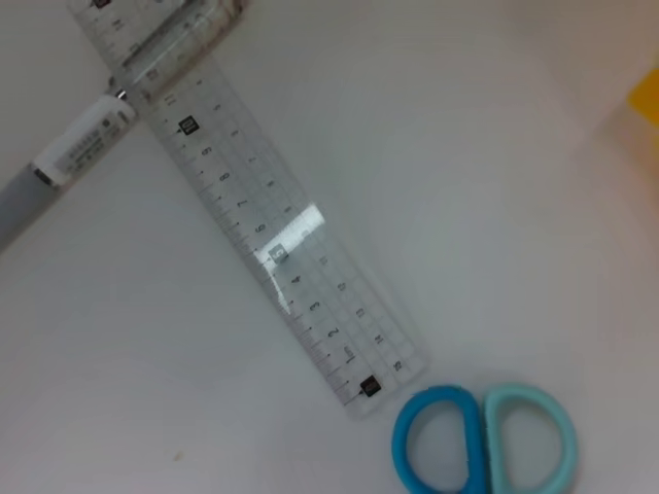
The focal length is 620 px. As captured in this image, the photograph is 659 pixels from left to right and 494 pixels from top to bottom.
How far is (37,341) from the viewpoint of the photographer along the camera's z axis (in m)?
0.192

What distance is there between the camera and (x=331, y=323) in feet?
0.625

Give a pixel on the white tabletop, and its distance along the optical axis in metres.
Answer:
[494, 184], 0.196 metres

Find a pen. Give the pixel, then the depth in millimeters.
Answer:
(67, 171), 196 millimeters

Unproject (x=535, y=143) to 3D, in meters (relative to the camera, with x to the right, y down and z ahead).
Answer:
(0.063, -0.033, 0.198)

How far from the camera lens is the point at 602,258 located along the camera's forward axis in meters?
0.191

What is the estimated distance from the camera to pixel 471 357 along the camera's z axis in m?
0.188

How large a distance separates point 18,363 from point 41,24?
112 mm

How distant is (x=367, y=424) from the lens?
18.6 centimetres

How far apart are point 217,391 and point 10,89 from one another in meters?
0.120

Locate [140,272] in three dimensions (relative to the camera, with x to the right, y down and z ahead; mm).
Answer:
(-61, 7, 195)

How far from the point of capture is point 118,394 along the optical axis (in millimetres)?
189

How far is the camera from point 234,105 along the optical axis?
7.94 inches

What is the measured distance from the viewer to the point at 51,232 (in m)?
0.197

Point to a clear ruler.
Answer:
(269, 225)

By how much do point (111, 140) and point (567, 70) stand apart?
14.7 cm

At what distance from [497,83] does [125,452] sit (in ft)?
0.530
